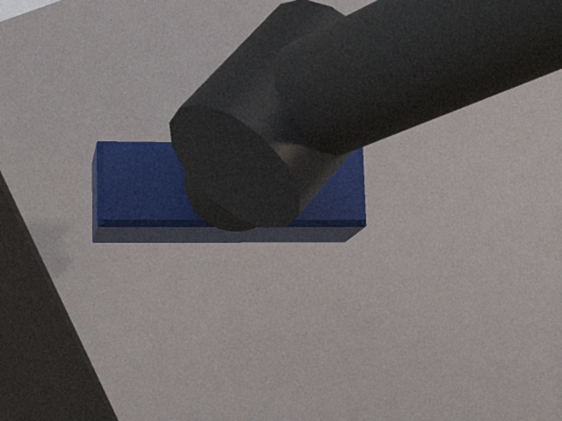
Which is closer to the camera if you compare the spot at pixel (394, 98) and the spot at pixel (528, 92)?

the spot at pixel (394, 98)

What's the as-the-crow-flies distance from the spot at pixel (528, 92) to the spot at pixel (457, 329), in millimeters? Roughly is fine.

approximately 209 mm

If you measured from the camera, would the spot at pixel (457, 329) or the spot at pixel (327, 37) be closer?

the spot at pixel (327, 37)

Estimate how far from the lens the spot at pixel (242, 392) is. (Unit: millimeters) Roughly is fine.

approximately 1004 mm

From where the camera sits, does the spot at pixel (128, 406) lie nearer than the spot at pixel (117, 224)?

no

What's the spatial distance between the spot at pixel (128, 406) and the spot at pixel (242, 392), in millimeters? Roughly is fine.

approximately 83 mm

